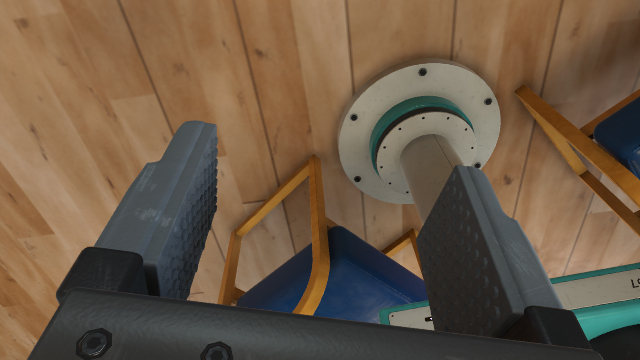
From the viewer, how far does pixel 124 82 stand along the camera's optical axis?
3.831 ft

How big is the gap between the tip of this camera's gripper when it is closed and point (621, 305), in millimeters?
650

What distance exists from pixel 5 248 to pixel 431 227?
1.939 m

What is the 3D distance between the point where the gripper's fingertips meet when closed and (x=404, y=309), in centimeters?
57.4

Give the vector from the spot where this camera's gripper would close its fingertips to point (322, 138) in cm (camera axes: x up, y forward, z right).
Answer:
(14.5, 118.5, 0.6)

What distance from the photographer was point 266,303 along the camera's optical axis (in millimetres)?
1122

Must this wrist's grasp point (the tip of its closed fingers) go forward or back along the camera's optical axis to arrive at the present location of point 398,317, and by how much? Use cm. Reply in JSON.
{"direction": "forward", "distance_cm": 50.3}

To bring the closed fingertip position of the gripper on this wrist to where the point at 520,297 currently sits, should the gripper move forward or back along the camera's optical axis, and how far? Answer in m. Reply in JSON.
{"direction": "back", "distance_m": 0.045}

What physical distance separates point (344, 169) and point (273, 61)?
43.3cm

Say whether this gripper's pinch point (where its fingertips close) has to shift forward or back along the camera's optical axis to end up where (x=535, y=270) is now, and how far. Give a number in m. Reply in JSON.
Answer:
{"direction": "back", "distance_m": 0.038}

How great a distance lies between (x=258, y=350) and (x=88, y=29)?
1.277 meters

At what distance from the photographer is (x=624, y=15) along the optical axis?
44.15 inches

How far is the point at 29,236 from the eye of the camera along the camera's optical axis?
151.4 cm

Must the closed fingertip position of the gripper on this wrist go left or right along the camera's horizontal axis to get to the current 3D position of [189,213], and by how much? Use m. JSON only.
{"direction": "left", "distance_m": 0.035}

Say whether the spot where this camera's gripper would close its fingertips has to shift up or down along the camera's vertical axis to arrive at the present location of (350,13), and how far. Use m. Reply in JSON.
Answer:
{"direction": "up", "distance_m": 0.471}

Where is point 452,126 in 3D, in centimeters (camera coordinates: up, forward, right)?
(16.0, 115.2, 39.7)

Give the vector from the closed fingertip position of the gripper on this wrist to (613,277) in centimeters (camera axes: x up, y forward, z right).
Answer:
(-15.0, 47.4, 45.9)

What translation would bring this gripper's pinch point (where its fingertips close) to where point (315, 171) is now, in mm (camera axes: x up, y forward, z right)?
(31, 1132, -18)

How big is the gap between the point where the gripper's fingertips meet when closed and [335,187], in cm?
131.4

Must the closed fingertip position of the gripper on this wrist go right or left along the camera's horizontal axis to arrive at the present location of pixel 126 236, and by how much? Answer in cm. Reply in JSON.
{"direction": "left", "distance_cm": 4.2}
